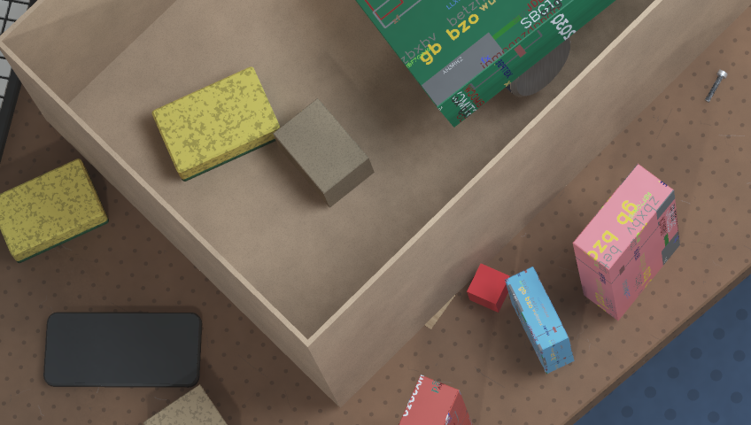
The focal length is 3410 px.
Question: camera to the box at 627,242 distance pls
No need to be exact. Use a full sentence.
Answer: From the look of it, the box at 627,242 is 2.9 meters from the camera.

Question: What is the depth value of pixel 399,305? No need to be exact. Use a full sentence.
Answer: Pixel 399,305 sits 3.0 meters from the camera.

Question: distance camera the sponge at 50,211
No need to be exact. Use a full sentence.
Answer: From where the picture was taken, the sponge at 50,211 is about 3.1 meters away.

Question: depth of pixel 685,215
No need to be exact. Use a full sentence.
Answer: Pixel 685,215 has a depth from the camera of 3.1 meters.

Question: depth of pixel 673,210
No need to be exact. Use a full sentence.
Answer: The estimated depth of pixel 673,210 from the camera is 3.0 meters.

Question: Taking depth into account, what's the distance between the box at 627,242 and pixel 2,12? No need to be exact. Use a full sentence.
Answer: The segment joining the box at 627,242 and pixel 2,12 has a length of 0.7 meters.

Question: distance from camera to pixel 653,255? No need to be exact. Use a full sentence.
Answer: Pixel 653,255 sits 3.0 meters from the camera.

Question: The sponge at 50,211 to pixel 653,255, how far? No need to be exact. Use a full sentence.
Answer: Going straight from the sponge at 50,211 to pixel 653,255 covers 0.6 meters.

